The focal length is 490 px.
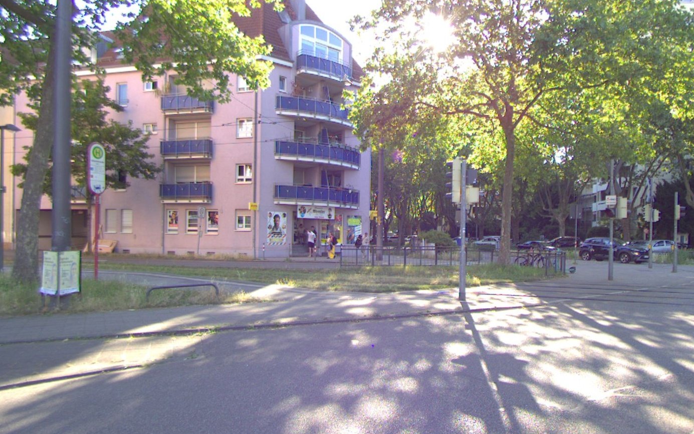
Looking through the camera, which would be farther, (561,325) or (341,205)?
(341,205)

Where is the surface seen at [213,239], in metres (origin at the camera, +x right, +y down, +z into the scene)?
(-8.46, 1.37, 32.23)

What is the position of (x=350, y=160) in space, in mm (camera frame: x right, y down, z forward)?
(274, -3826, 35038)

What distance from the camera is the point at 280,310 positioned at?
9990mm

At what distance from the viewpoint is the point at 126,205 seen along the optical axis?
114 ft

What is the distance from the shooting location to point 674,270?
20082 millimetres

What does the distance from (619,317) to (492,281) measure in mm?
6892

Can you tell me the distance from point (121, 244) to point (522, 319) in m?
31.7

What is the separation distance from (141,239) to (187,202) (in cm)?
429

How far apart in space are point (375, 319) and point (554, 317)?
11.4 ft

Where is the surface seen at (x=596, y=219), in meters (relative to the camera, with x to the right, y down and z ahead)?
(34.36, 0.32, 65.59)

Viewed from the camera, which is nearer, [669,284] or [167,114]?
[669,284]

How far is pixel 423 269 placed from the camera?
1983 cm

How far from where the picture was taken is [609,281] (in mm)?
15976

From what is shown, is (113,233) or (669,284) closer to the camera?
(669,284)

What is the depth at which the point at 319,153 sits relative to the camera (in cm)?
3296

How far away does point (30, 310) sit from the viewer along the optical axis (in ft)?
33.5

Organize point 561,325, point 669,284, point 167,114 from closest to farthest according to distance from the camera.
1. point 561,325
2. point 669,284
3. point 167,114

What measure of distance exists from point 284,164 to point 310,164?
235 cm

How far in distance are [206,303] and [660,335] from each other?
8.84m

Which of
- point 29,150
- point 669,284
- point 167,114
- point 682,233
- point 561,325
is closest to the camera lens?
point 561,325

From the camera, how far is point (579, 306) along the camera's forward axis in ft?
34.3

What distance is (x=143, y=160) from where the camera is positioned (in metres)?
31.8
